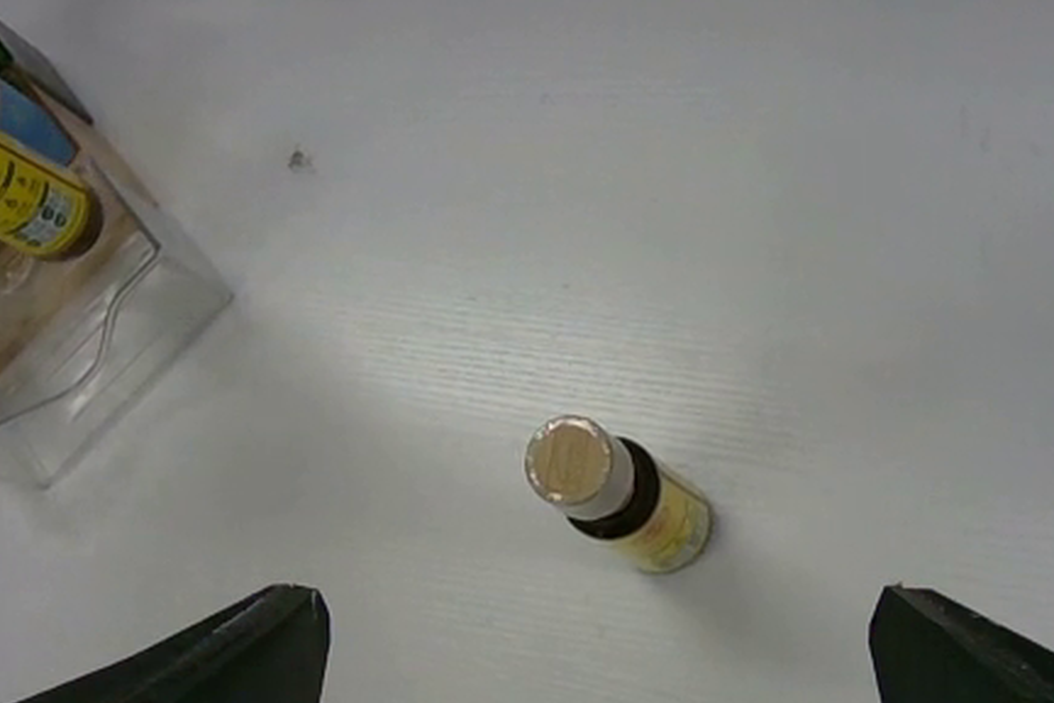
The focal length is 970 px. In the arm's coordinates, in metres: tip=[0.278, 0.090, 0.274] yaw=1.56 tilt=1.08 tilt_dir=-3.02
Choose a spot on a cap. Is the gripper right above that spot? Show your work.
Cap: pixel (579, 465)
Going straight down, the gripper lands at: (765, 649)
Error right in the image ≈ -0.039 m
Error up in the image ≈ 0.051 m
Image right, in the arm's axes = (cos(yaw), sin(yaw)) = (cos(1.56), sin(1.56)) = (0.011, 1.000)
Image up, in the arm's axes = (-sin(yaw), cos(yaw)) = (-1.000, 0.011)
Move = error right · image right + error up · image up = -0.039 · (0.011, 1.000) + 0.051 · (-1.000, 0.011) = (-0.051, -0.038) m
Goal = tip + move = (0.278, 0.090) + (-0.051, -0.038) = (0.227, 0.052) m
Distance to move = √((-0.051)² + (-0.038)²) = 0.064 m
Lined up (within 0.02 m)? 0.064 ≥ 0.02, so no
